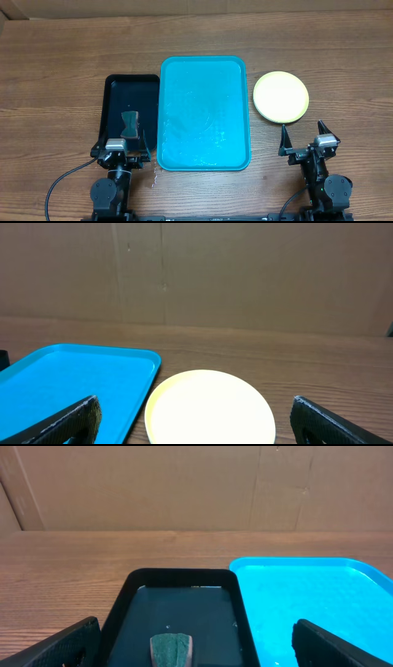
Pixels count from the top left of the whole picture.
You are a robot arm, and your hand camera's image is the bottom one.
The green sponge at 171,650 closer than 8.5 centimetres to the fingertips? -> No.
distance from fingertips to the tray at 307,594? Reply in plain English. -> Straight-line range from the fingertips to the tray at 307,594: 33.1 centimetres.
